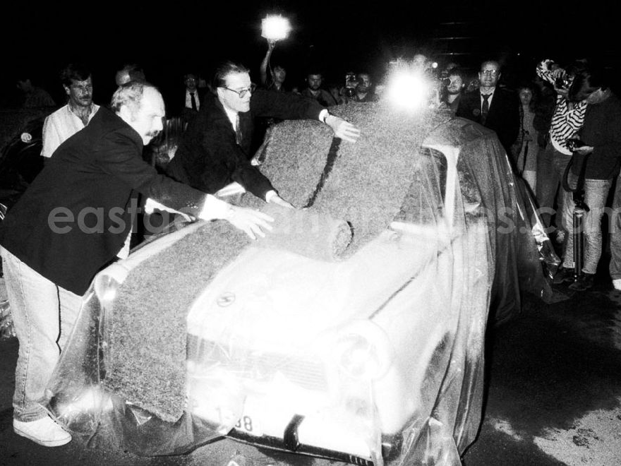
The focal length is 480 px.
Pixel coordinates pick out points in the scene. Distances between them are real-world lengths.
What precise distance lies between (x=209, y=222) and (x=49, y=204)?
0.91 m

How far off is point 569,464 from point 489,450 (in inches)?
15.3

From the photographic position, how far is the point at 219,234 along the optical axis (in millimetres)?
2850

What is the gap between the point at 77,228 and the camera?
2.39 meters

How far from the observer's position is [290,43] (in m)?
14.7

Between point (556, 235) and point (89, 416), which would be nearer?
point (89, 416)

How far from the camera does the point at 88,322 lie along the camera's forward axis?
2388 mm

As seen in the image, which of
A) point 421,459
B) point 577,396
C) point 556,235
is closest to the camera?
point 421,459

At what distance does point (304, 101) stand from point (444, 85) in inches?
146

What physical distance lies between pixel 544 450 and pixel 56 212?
2836 mm

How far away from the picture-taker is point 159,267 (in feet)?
8.20

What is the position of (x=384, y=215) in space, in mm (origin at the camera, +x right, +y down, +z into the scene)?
(426, -100, 2768)

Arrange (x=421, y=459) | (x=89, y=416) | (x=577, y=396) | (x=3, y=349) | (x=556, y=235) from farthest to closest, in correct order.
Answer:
(x=556, y=235)
(x=3, y=349)
(x=577, y=396)
(x=89, y=416)
(x=421, y=459)

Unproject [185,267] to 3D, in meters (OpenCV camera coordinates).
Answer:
(-0.66, 0.18, 2.51)

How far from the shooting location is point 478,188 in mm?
3001

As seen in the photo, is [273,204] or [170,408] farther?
[273,204]

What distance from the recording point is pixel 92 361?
2415mm

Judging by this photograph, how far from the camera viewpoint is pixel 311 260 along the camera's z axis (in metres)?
2.48

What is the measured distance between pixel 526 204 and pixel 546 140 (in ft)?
7.19

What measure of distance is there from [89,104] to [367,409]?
11.3ft

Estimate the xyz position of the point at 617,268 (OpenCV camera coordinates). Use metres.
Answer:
(3.00, 0.35, 4.68)

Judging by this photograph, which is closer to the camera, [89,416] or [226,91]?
[89,416]

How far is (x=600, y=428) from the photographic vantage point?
277 cm
